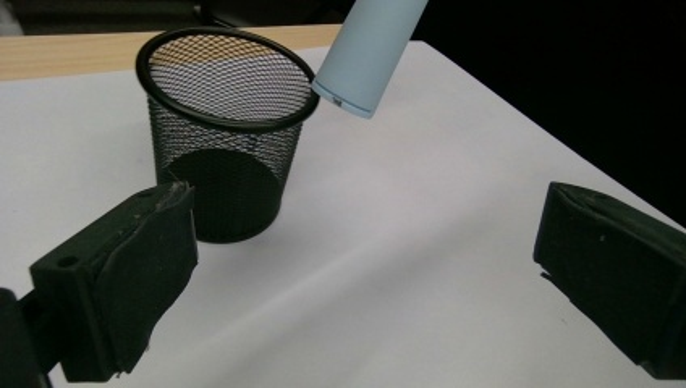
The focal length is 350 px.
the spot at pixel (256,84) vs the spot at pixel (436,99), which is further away the spot at pixel (436,99)
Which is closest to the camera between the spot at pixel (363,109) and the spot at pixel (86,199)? the spot at pixel (363,109)
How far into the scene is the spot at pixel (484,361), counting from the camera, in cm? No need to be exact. 23 cm
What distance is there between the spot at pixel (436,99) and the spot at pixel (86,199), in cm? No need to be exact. 38 cm
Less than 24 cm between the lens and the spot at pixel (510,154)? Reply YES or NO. NO
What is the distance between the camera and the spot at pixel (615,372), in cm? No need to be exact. 25 cm
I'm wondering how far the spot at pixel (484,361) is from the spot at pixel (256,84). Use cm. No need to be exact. 23 cm
